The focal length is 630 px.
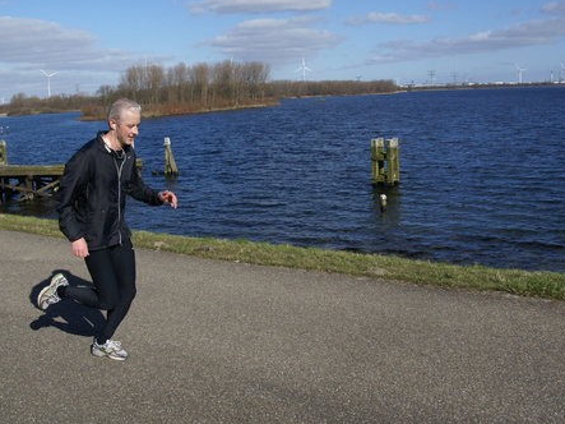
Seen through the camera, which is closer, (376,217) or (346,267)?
(346,267)

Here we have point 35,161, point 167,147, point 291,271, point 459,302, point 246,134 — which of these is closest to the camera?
point 459,302

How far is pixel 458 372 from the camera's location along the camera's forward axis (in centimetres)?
513

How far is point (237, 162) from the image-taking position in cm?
3857

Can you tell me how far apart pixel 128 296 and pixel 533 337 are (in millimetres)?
3618

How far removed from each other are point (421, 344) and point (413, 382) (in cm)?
82

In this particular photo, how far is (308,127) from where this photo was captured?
69567 millimetres

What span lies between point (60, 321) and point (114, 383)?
181cm

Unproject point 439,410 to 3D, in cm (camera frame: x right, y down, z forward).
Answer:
(109, 138, 450)

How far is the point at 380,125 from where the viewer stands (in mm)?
66210

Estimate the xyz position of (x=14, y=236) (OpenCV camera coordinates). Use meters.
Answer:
(-4.79, 0.45, 11.06)

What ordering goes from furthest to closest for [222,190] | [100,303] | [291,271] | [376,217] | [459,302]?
[222,190], [376,217], [291,271], [459,302], [100,303]

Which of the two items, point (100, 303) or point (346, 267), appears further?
point (346, 267)

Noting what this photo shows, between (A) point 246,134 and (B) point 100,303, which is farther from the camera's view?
(A) point 246,134

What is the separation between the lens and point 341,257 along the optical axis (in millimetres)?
9367

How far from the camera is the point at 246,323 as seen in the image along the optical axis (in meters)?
6.28

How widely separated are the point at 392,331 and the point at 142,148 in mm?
50162

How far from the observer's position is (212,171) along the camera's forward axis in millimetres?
35224

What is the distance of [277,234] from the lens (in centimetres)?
1848

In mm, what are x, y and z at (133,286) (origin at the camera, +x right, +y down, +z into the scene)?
(-1267, 634, 5321)

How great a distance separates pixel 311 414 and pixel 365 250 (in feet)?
38.8

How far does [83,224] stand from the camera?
16.7 ft

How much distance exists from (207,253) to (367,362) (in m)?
4.58
